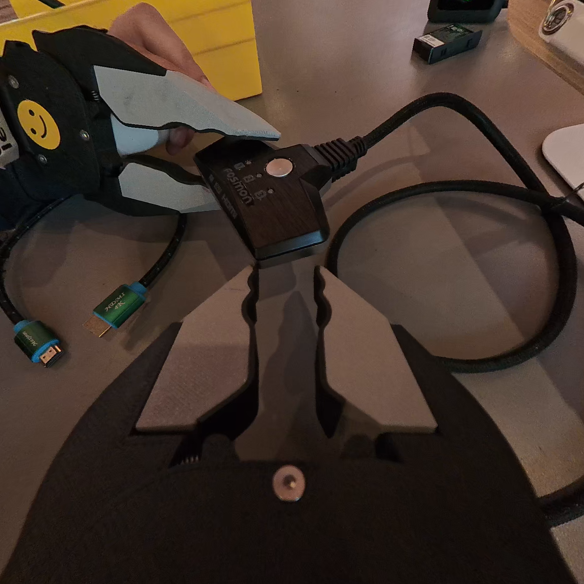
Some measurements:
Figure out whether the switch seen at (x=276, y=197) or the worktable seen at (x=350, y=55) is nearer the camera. switch
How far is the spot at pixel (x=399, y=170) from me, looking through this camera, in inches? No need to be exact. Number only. 9
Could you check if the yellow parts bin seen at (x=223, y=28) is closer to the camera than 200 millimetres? No
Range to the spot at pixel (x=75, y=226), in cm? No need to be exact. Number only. 25
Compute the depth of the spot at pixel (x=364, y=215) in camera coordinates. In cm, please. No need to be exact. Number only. 21
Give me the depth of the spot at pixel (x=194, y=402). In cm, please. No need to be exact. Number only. 7
